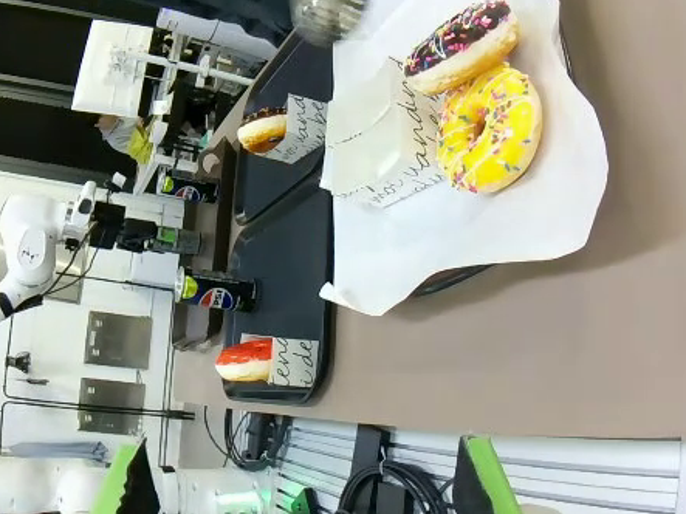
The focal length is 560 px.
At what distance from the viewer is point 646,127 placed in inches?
11.51

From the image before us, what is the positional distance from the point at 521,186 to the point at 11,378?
3.451 m

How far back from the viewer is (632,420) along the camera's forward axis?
27.4 cm

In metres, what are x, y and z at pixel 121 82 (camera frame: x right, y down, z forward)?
(-1.040, -0.849, 2.452)

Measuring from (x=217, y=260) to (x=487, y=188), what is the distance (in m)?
0.668

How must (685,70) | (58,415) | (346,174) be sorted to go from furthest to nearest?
(58,415) → (346,174) → (685,70)

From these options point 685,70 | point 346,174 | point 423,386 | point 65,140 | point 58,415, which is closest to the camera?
point 685,70

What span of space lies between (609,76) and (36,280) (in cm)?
95.1

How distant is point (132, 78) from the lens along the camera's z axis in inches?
97.62

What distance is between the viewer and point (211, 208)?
3.434ft

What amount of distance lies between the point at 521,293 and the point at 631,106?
144 millimetres

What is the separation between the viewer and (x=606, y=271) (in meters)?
0.309

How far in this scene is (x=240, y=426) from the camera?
1.068 meters

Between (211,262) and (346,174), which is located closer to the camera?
(346,174)

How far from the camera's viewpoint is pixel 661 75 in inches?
11.15

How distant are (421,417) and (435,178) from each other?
190mm

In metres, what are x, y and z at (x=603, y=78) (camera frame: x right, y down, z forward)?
(0.169, -0.116, 0.323)

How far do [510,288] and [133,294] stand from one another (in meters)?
3.408

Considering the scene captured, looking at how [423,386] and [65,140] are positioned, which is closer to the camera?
[423,386]

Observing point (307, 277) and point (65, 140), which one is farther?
point (65, 140)

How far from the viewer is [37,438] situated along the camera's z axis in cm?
296.9

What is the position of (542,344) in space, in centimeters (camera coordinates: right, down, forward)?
(12.9, 5.5, 34.3)

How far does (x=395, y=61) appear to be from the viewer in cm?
47.7
